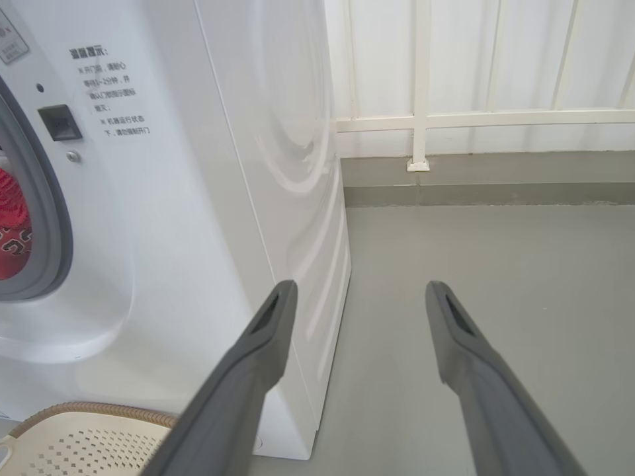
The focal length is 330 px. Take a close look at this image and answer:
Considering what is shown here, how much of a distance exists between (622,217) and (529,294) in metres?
0.430

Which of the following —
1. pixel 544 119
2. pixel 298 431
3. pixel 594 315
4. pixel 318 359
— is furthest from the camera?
pixel 544 119

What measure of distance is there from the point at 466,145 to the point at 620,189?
45.1 centimetres

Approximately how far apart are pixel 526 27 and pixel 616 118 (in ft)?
1.194

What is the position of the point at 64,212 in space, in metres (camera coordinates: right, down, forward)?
(-0.196, -0.020, 0.270)

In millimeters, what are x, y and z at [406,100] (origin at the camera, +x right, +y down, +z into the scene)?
(269, -413, 954)

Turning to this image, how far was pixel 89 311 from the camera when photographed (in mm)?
340

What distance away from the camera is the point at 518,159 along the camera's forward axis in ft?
3.238

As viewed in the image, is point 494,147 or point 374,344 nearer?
point 374,344

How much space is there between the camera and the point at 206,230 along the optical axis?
222 mm

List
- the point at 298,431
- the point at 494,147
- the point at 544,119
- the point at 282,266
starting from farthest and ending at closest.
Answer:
the point at 494,147
the point at 544,119
the point at 298,431
the point at 282,266

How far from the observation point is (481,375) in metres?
0.068

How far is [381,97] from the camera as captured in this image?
966 mm

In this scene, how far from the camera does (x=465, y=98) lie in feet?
3.040

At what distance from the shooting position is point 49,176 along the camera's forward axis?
0.822ft

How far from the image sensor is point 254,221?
0.886 feet

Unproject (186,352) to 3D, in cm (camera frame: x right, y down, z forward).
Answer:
(-12.0, 10.6, 31.4)

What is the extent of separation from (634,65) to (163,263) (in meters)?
1.207

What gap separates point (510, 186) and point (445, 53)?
0.419 m

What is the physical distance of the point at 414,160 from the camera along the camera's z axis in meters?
0.981

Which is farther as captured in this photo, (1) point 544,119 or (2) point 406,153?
(2) point 406,153

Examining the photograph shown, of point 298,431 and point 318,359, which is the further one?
point 318,359

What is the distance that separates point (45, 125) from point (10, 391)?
1.491 ft
